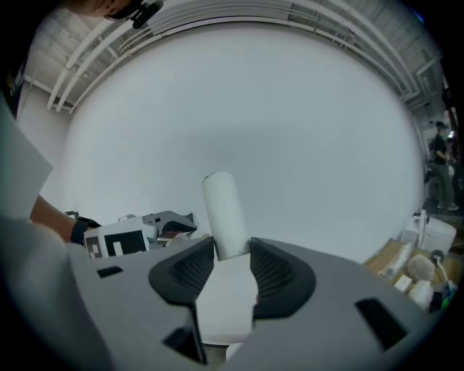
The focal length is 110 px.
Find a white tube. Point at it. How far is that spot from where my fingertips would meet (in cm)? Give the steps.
Where the fingertips would meet: pixel (224, 234), depth ≈ 10.7 cm
White tube: pixel (225, 210), depth ≈ 11.3 cm
Ahead = object depth - fingertip depth = 11.3 - 10.7 = 0.6 cm
Right of the fingertips ≈ 0.1 cm
Down from the fingertips ≈ -2.5 cm
Distance = √(ahead² + right² + down²) = √(0.6² + 0.1² + (-2.5)²) = 2.6 cm
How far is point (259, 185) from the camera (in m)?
0.34
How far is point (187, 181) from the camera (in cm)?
34.8
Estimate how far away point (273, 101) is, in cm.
34.4
